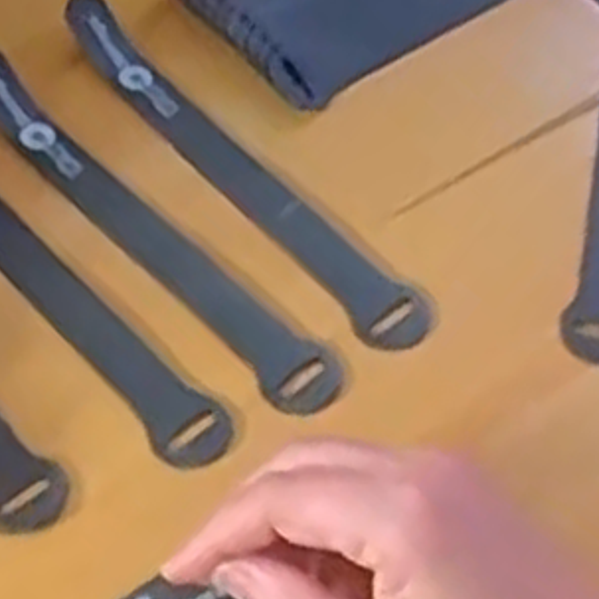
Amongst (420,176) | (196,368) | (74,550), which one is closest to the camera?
(74,550)

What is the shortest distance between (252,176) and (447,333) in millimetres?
101

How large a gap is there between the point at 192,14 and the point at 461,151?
0.440 feet

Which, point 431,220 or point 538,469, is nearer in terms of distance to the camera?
point 538,469

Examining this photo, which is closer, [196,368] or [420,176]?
[196,368]

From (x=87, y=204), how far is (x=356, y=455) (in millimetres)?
184

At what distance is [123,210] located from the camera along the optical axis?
0.517 metres

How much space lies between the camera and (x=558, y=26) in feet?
1.912

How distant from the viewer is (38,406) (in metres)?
0.465

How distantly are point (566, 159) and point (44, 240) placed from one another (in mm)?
199

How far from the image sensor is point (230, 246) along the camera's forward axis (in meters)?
0.508

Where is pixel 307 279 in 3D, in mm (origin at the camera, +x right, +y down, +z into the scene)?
(3, -7, 496)

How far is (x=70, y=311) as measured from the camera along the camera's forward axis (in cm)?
49.0

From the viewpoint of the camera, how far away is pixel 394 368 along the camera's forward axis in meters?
0.480

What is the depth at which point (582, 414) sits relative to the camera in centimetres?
47.0

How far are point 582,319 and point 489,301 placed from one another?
33 mm

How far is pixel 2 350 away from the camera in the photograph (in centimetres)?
47.9

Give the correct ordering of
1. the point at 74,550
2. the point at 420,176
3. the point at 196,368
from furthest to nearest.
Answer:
the point at 420,176
the point at 196,368
the point at 74,550

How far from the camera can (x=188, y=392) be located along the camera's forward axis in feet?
1.527

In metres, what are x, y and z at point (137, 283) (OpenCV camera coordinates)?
(-0.058, -0.006, 0.497)

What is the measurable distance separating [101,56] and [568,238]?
0.673 ft

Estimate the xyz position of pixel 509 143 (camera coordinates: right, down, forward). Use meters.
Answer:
(0.081, -0.060, 0.535)

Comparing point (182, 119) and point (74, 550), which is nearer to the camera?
point (74, 550)
